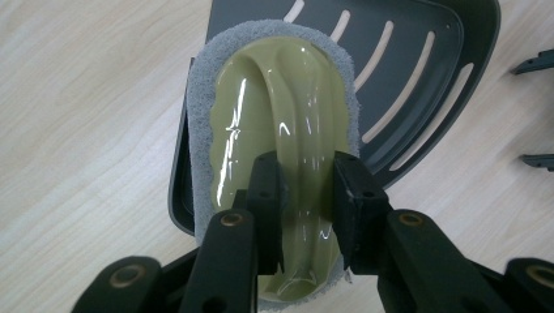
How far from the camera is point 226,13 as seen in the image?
9.01 inches

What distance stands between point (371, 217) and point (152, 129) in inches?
7.91

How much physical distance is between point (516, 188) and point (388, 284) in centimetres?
28.4

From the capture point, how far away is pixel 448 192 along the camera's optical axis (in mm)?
263

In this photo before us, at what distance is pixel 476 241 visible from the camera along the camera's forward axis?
27.0 centimetres

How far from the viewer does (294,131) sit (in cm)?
9.6

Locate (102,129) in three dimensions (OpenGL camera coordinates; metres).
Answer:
(-0.139, 0.021, -0.224)

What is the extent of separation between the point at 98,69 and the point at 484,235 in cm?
37.2

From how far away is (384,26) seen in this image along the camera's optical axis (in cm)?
24.5

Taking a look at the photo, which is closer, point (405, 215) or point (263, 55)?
point (405, 215)

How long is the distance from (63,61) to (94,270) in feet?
0.549

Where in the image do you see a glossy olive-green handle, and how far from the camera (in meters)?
(288, 84), 0.100 meters

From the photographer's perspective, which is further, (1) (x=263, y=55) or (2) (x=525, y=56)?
(2) (x=525, y=56)

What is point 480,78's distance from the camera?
0.217 metres

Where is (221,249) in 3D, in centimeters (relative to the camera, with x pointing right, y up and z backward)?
(-1.2, -2.0, -6.1)

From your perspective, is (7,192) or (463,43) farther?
(463,43)

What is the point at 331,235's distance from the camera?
10.6cm

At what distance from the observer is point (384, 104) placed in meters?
0.249
